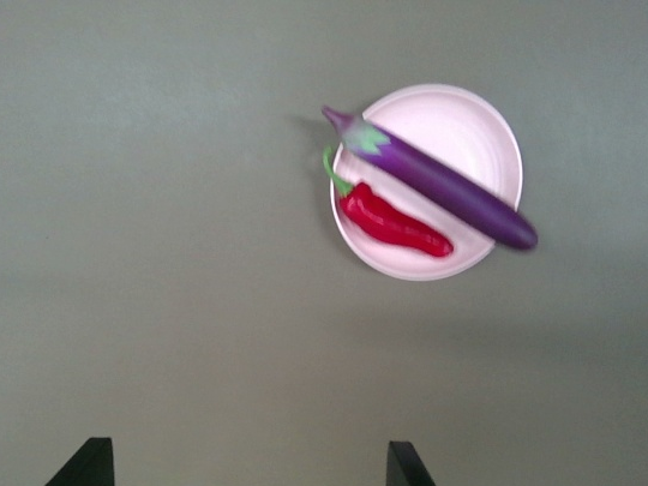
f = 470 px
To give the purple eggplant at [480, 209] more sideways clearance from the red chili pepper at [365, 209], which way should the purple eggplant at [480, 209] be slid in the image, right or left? right
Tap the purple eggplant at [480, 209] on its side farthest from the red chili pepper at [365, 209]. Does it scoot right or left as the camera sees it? left
